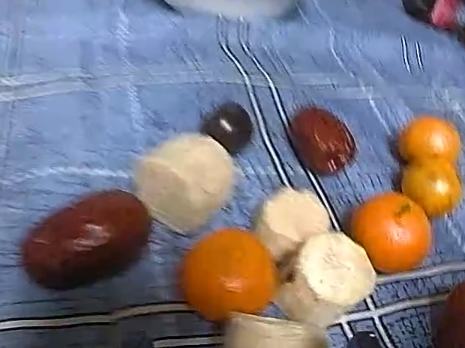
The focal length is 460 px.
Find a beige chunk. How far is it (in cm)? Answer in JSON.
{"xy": [184, 179], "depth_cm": 17.3}
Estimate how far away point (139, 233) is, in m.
0.166
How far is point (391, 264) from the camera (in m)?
0.191
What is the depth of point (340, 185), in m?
0.236
